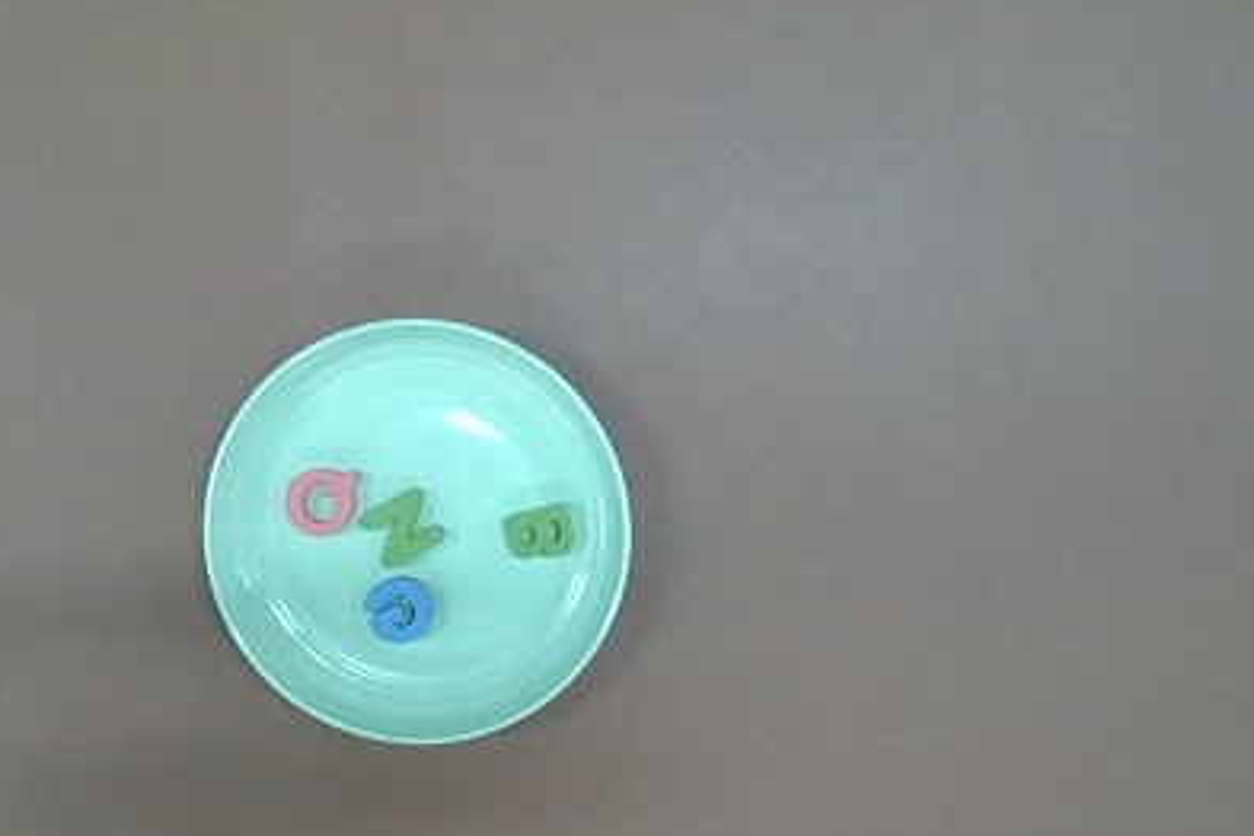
the green plate seen at (x=279, y=607) width (real) (centimetres): 19.9
